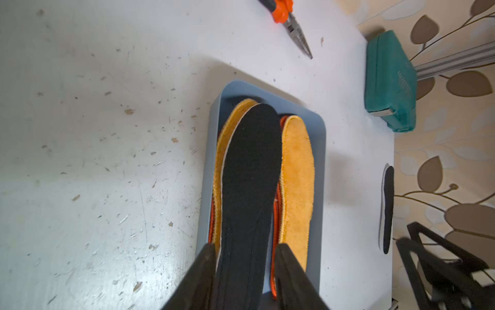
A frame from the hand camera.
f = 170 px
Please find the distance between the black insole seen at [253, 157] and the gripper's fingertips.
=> Measured at the fingertips, my distance to the black insole seen at [253, 157] is 4.3 in.
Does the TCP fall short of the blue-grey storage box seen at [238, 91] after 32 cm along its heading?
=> no
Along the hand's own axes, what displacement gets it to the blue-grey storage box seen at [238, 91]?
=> The TCP reaches the blue-grey storage box seen at [238, 91] after a tool-frame translation of 0.4 in to the left, 2.4 in up and 5.5 in forward.
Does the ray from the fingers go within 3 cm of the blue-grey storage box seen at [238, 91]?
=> no
